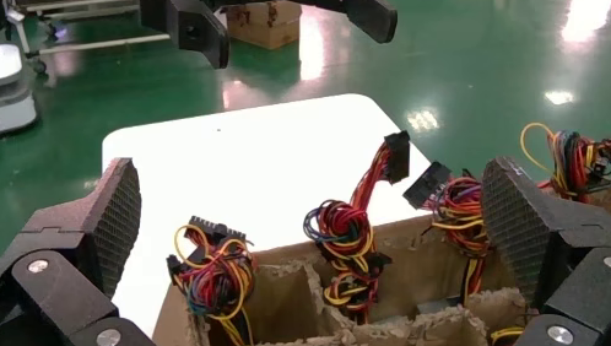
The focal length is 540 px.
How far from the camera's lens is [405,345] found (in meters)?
0.391

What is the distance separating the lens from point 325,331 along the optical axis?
399mm

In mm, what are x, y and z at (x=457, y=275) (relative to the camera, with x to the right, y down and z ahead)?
(135, 91, 494)

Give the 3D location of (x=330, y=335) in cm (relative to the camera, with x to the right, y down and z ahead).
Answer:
(1.7, 11.7, 39.4)

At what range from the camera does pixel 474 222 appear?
0.425 metres

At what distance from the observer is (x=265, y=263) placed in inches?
16.71

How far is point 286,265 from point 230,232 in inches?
2.02

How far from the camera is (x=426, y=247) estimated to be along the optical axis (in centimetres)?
46.4

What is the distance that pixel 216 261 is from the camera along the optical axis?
34.9 cm

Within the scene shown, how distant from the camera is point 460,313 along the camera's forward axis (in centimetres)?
39.5

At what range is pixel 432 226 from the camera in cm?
44.5

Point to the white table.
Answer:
[265,163]
